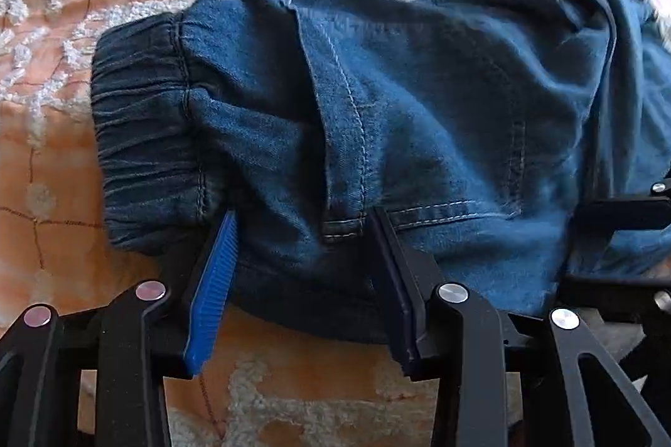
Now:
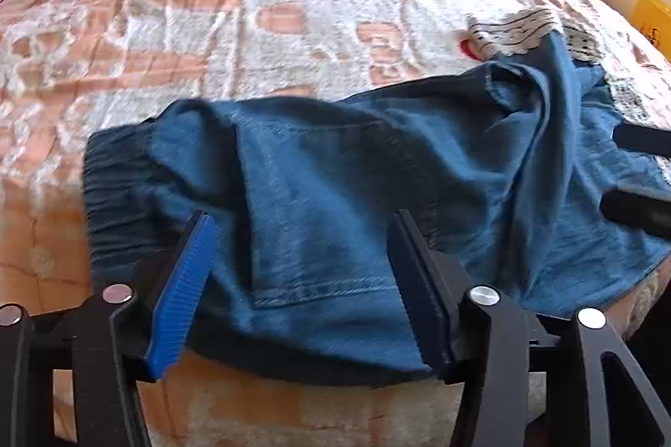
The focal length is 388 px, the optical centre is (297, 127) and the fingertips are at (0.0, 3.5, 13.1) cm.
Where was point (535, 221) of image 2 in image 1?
[614, 150]
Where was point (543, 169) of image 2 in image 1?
[617, 94]
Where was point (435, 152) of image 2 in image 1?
[519, 58]
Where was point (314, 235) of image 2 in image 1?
[398, 146]
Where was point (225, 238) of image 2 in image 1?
[287, 157]
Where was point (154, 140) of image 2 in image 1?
[188, 30]
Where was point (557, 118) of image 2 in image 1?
[623, 42]
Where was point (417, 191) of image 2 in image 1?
[503, 100]
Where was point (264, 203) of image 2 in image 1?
[338, 106]
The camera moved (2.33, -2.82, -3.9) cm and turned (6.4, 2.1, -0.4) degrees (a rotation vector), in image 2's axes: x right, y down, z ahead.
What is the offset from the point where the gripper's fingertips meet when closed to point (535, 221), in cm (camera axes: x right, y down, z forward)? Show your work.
Match in image 1: (614, 150)
Lens distortion: too large to triangulate
Estimated depth: about 20.4 cm
Right of the camera: about 14.9 cm
Down from the camera: about 5.9 cm
Offset = (right, down, depth) - fingertips = (14.9, 5.9, 20.4) - (0.0, 3.5, 13.1) = (14.9, 2.4, 7.3) cm
Between the fingers? no
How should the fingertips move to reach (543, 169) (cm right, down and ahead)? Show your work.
Match in image 1: (617, 94)
Lens distortion: too large to triangulate
Estimated depth: about 22.3 cm
Right of the camera: about 16.7 cm
Down from the camera: about 2.9 cm
Offset = (right, down, depth) - fingertips = (16.7, 2.9, 22.3) - (0.0, 3.5, 13.1) = (16.7, -0.6, 9.2) cm
Between the fingers? no
